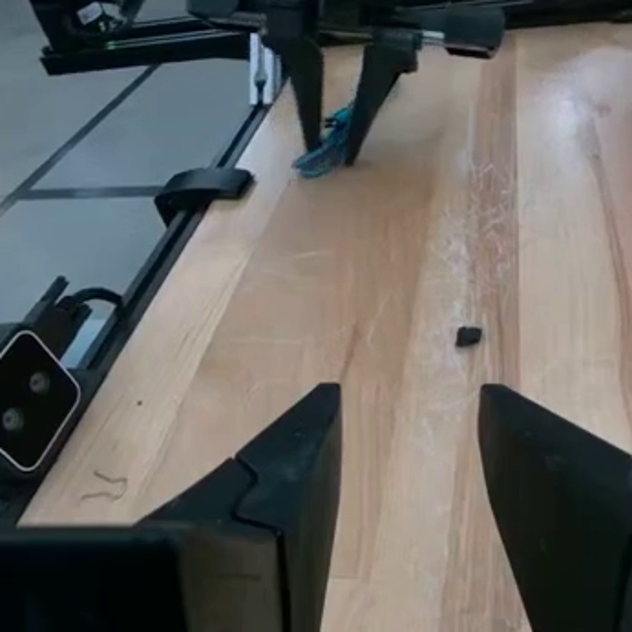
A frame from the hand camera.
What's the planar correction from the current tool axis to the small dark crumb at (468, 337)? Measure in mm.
39 millimetres right and 46 millimetres down

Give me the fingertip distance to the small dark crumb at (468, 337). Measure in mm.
About 150 millimetres

